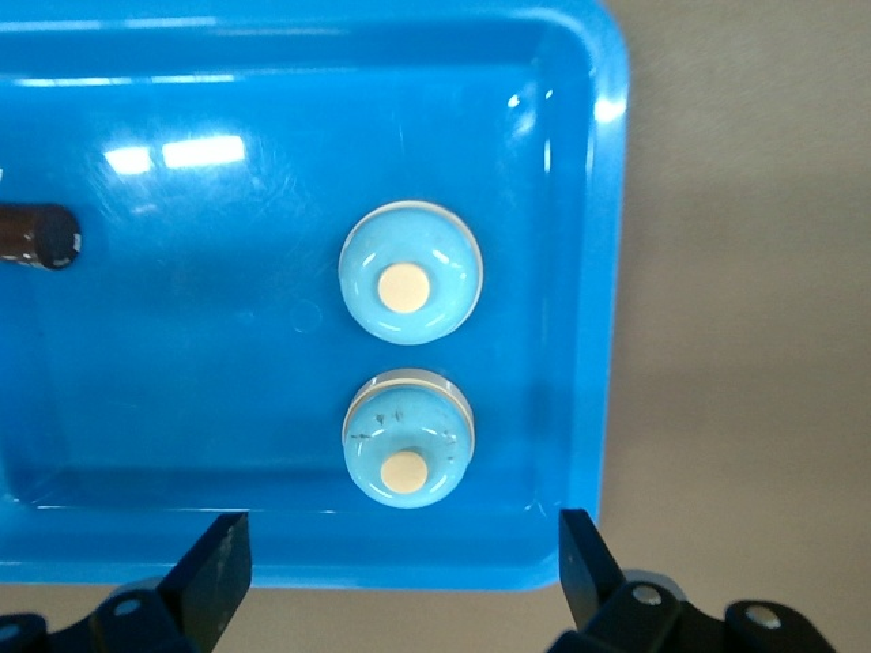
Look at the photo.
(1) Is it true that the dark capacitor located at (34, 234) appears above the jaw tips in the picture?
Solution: Yes.
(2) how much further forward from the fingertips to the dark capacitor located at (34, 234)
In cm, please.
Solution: Approximately 7.1 centimeters.
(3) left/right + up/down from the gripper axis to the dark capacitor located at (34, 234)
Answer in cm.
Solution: It's 16.0 centimeters left and 9.2 centimeters up in the gripper's frame.
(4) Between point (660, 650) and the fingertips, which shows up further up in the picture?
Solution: In the picture, the fingertips appear further up.
